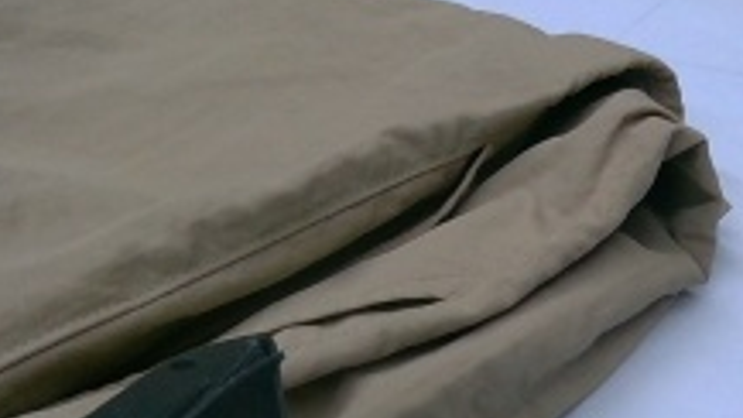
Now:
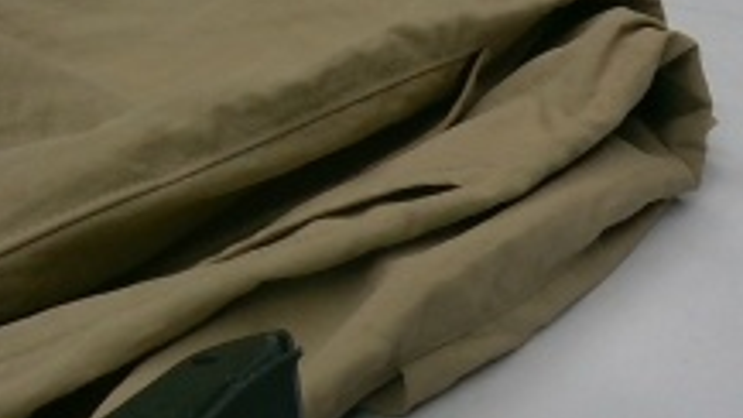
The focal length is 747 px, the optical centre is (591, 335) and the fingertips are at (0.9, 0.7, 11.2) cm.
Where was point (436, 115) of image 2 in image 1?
[430, 207]
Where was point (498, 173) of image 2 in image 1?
[484, 283]
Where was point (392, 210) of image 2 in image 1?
[367, 324]
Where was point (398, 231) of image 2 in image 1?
[370, 350]
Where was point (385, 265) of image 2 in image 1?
[353, 384]
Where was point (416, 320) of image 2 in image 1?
out of view
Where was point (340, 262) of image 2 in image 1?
[304, 381]
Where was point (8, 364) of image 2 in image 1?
out of view
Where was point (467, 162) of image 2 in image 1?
[454, 269]
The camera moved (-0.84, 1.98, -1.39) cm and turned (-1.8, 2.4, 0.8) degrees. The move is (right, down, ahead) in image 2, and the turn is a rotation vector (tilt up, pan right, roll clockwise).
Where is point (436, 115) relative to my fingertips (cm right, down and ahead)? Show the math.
Match in image 1: (430, 207)
Lens distortion: small
Corrected for the turn = (430, 207) rotated by (1.8, -2.4, -0.8) degrees = (394, 184)
Shift in y = 184 − 115 = 69 px
Pixels from centre = 184 − 335 = -151 px
Depth = (focal length × move down − pixels from centre × move ahead) ÷ shift = (747 × 1.98 − (-151) × (-1.39)) ÷ 69 = (1479.06 − 209.89) ÷ 69 = 1269.17 ÷ 69 = 18.4 cm
Right of the camera = (x − centre x) × depth ÷ focal length = (436 − 591) × 18.4 ÷ 747 = -3.8 cm
Down from the camera = (y − centre y) × depth ÷ focal length = (115 − 335) × 18.4 ÷ 747 = -5.4 cm
Offset = (right, down, depth) − fingertips = (-3.8, -5.4, 18.4) − (0.9, 0.7, 11.2) = (-4.7, -6.1, 7.2) cm
Between the fingers? no
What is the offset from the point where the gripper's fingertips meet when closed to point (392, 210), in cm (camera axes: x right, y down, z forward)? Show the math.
Match in image 1: (367, 324)
Lens distortion: small
Corrected for the turn = (367, 324) rotated by (1.8, -2.4, -0.8) degrees = (332, 304)
Shift in y = 304 − 210 = 94 px
Pixels from centre = 304 − 335 = -31 px
Depth = (focal length × move down − pixels from centre × move ahead) ÷ shift = (747 × 1.98 − (-31) × (-1.39)) ÷ 94 = (1479.06 − 43.09) ÷ 94 = 1435.97 ÷ 94 = 15.3 cm
Right of the camera = (x − centre x) × depth ÷ focal length = (392 − 591) × 15.3 ÷ 747 = -4.1 cm
Down from the camera = (y − centre y) × depth ÷ focal length = (210 − 335) × 15.3 ÷ 747 = -2.6 cm
Offset = (right, down, depth) − fingertips = (-4.1, -2.6, 15.3) − (0.9, 0.7, 11.2) = (-5.0, -3.3, 4.1) cm
Between the fingers? no
